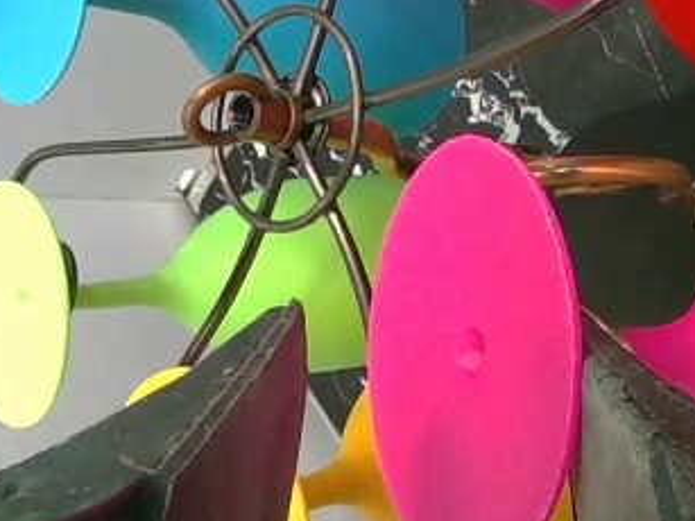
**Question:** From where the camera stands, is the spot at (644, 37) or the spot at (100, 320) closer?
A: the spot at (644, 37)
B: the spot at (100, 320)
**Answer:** A

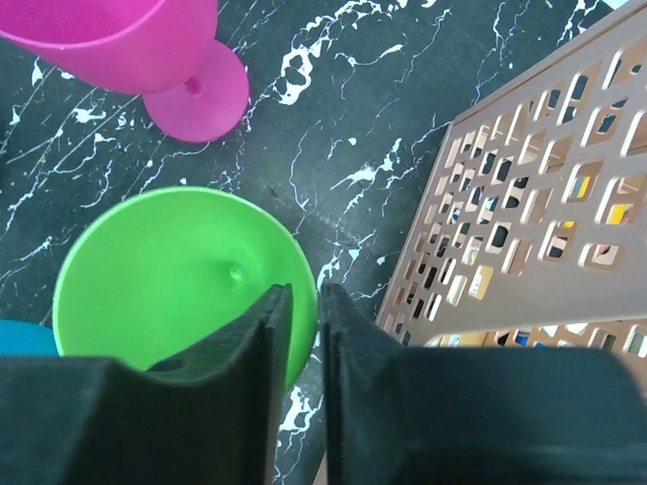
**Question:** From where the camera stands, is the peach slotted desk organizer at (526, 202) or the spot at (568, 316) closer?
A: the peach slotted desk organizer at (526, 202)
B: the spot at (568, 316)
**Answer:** B

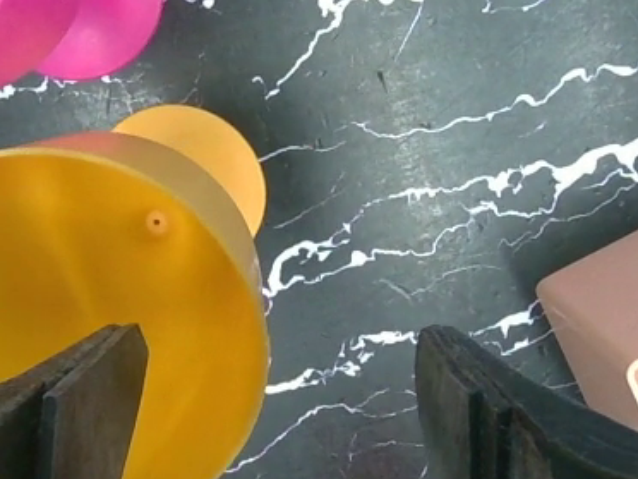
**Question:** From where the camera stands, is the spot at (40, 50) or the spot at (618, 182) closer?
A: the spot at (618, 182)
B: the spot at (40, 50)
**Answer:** B

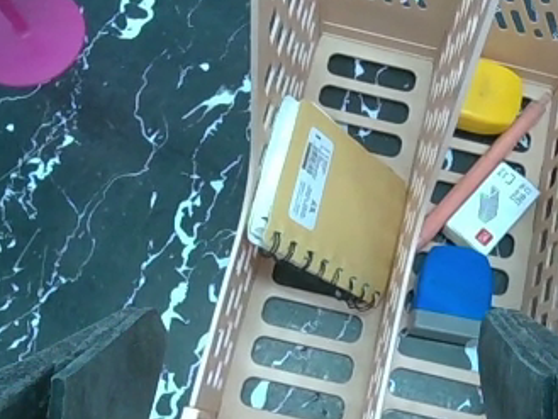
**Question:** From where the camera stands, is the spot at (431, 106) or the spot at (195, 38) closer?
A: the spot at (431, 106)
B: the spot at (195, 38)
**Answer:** A

